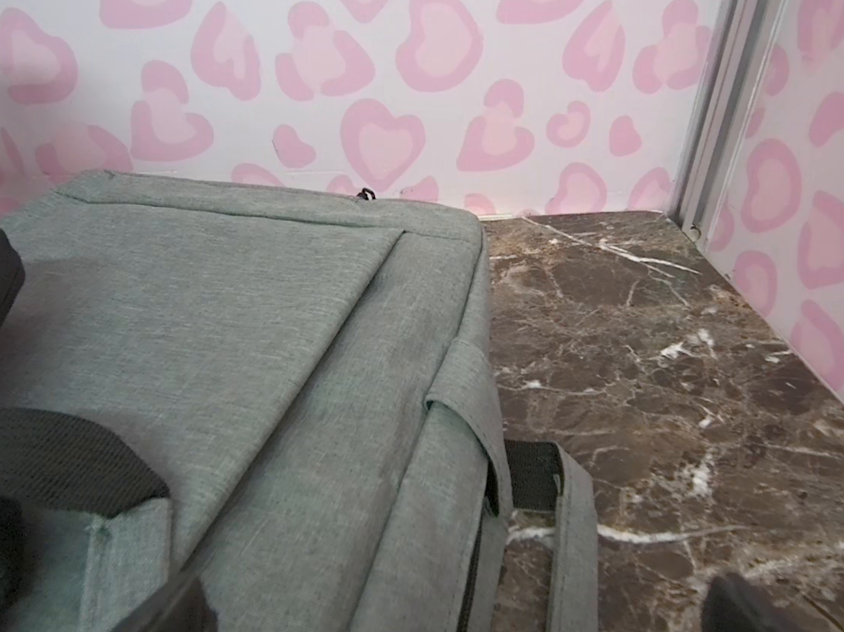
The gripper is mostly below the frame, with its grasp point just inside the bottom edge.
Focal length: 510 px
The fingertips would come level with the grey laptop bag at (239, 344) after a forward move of 4.9 in.
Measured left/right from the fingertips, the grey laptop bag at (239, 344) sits 3.6 in left.
